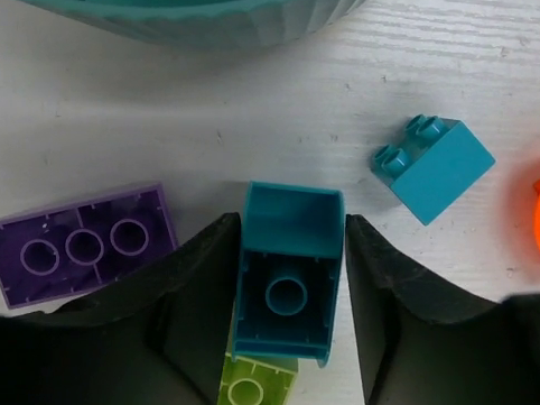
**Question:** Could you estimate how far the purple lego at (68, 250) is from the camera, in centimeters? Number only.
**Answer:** 14.9

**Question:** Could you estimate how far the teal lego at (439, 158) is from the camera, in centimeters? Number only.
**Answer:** 14.2

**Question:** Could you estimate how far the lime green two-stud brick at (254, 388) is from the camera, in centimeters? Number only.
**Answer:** 16.5

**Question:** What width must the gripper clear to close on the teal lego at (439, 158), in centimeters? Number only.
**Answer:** 3.1

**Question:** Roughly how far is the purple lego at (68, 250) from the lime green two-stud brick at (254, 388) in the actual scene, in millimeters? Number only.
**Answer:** 84

